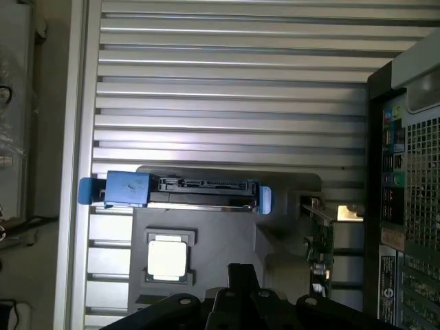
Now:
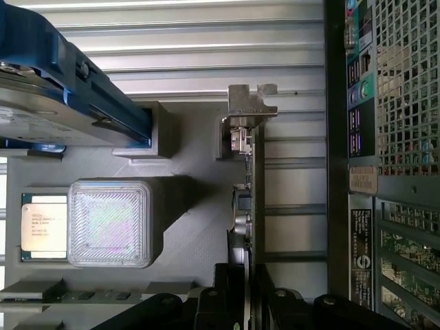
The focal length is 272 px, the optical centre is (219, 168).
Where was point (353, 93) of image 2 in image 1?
[387, 177]
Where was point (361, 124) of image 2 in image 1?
[392, 200]
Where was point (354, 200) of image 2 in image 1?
[383, 249]
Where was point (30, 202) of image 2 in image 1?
[154, 239]
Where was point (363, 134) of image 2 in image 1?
[394, 208]
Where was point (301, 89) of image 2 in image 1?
[346, 165]
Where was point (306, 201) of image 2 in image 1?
[348, 246]
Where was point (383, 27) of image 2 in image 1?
[413, 144]
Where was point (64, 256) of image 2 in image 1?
[178, 279]
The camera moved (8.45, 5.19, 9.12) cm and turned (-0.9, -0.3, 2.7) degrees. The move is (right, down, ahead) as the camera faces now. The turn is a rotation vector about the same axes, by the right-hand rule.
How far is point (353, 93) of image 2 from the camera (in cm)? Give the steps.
Match in image 1: (387, 177)
Lens distortion: small
With the camera's turn undone = (387, 177) rotated by (0.9, 0.3, -2.7) degrees = (389, 165)
Shift in y = 165 - 93 = 72 px
Pixels from centre = 165 - 168 = -3 px
Depth = (focal length × move down - pixels from centre × move ahead) / shift = (272 × 5.19 - (-3) × 9.12) / 72 = (1411.68 - (-27.36)) / 72 = 1439.04 / 72 = 20.0 cm
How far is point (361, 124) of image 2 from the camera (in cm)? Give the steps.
Match in image 1: (392, 200)
Lens distortion: small
With the camera's turn undone = (392, 200) rotated by (0.9, 0.3, -2.7) degrees = (395, 188)
Shift in y = 188 - 124 = 64 px
Pixels from centre = 188 - 168 = 20 px
Depth = (focal length × move down - pixels from centre × move ahead) / shift = (272 × 5.19 - 20 × 9.12) / 64 = (1411.68 - 182.4) / 64 = 1229.28 / 64 = 19.2 cm
